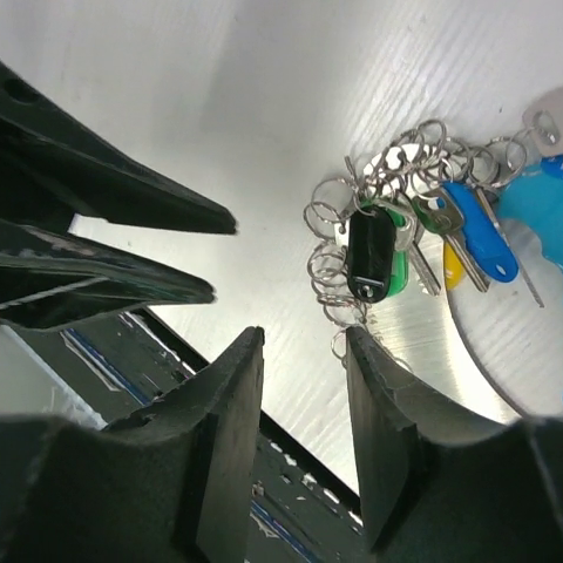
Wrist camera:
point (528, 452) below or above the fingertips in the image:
below
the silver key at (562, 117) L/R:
right
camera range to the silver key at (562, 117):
17 centimeters
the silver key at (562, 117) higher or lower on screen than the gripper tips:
higher
